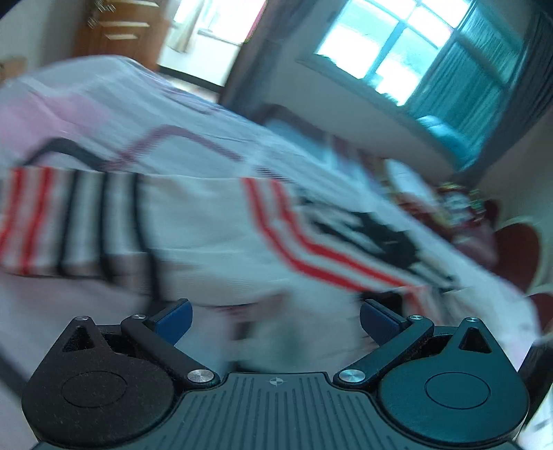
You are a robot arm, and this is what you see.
what depth is the surface at <272, 24> at
Report lengths in feet. A rough figure will do. Just the number. Answer: 4
How far back is the surface at <187, 56> relative to the surface at <353, 349>, as seen by the camera? Report lengths in feet. A rough figure will do. Just the number. Answer: 8
Estimate the distance from the camera to the surface at <477, 186>. Report lengths in feet. A rough figure will do. Just the number. Answer: 6
